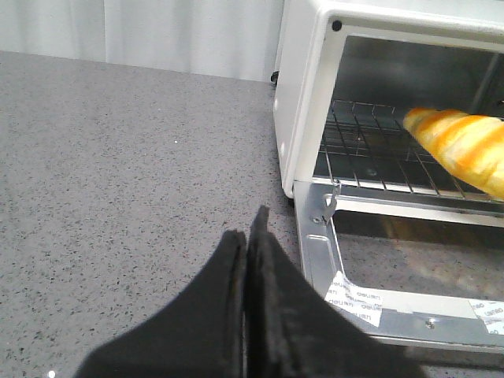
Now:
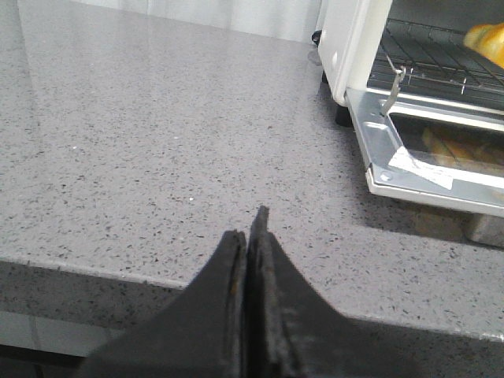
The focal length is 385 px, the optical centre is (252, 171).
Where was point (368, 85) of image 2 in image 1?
[314, 175]
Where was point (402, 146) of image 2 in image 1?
[339, 268]
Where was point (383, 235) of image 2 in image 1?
hidden
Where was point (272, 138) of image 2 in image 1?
hidden
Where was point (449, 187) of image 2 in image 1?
[377, 324]
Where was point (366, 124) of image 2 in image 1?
[308, 237]
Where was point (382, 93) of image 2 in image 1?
[328, 183]
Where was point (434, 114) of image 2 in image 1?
[375, 207]
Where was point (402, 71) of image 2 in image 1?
[339, 184]
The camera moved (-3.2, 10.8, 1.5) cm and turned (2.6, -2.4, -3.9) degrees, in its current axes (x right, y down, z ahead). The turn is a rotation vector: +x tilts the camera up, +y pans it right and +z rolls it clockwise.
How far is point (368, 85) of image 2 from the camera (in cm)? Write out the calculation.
Match in image 1: (314, 175)
Lens distortion: small
Without the rotation = (314, 175) rotated by (-2.6, 2.4, 3.9) degrees = (330, 197)
Shift in y = 197 - 85 = 112 px
Pixels from centre = 197 - 171 = 26 px
Depth = (focal length * move down - pixels from centre * move ahead) / shift = (385 * 10.8 - 26 * 1.5) / 112 = (4158 - 39) / 112 = 4119 / 112 = 36.8 cm
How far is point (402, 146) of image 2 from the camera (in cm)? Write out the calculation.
Match in image 1: (339, 268)
Lens distortion: small
Without the rotation = (339, 268) rotated by (-2.6, 2.4, 3.9) degrees = (350, 294)
Shift in y = 294 - 146 = 148 px
Pixels from centre = 294 - 171 = 123 px
Depth = (focal length * move down - pixels from centre * move ahead) / shift = (385 * 10.8 - 123 * 1.5) / 148 = (4158 - 184.5) / 148 = 3973.5 / 148 = 26.8 cm
